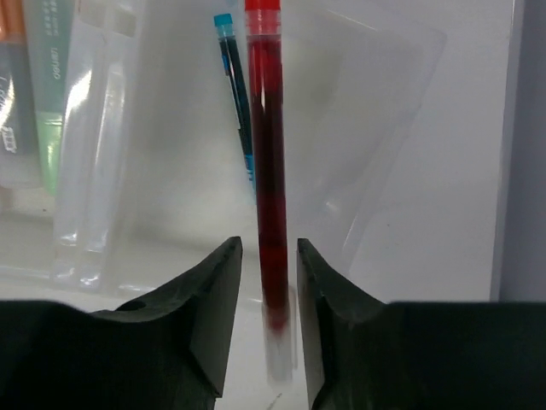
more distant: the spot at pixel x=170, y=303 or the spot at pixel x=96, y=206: spot at pixel x=96, y=206
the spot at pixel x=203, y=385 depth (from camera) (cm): 7.9
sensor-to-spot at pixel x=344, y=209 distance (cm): 24.2
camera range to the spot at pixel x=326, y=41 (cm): 19.5
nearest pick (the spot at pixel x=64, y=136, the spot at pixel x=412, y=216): spot at pixel x=64, y=136
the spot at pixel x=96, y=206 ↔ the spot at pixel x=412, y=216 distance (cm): 22.0
